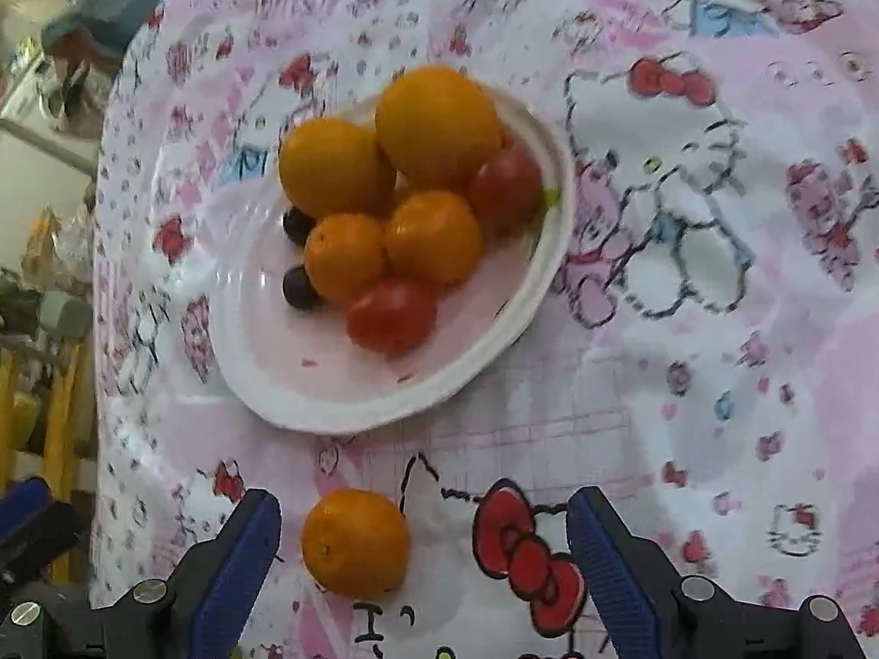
### The red tomato at x=392, y=316 — how wide is it in reality in cm?
3.5 centimetres

### In this picture, how far from the camera is the pink cartoon-print cloth at x=790, y=341 in cm?
12.7 centimetres

### What's the camera's distance to the orange at x=354, y=539 in cm?
16.6 centimetres

